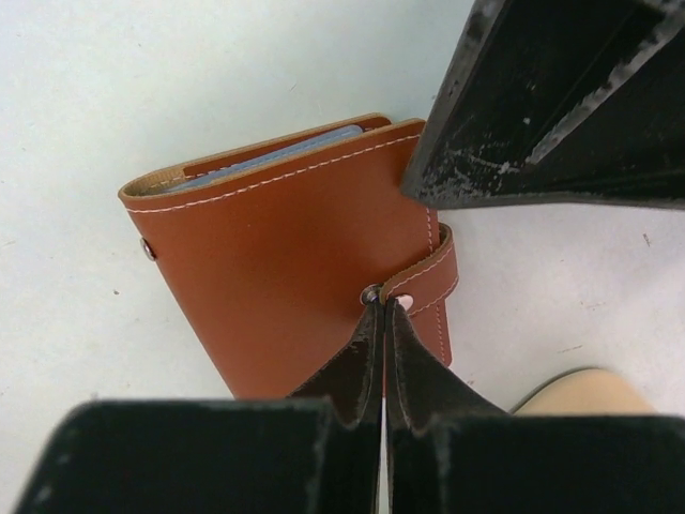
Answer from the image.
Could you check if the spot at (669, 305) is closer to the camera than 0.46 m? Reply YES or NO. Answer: YES
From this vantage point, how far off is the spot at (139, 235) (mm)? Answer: 125 mm
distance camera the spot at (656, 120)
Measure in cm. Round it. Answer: 7 cm
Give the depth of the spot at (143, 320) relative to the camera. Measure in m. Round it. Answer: 0.14 m
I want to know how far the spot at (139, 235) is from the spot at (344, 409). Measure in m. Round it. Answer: 0.08 m
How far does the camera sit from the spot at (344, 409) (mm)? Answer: 69 mm
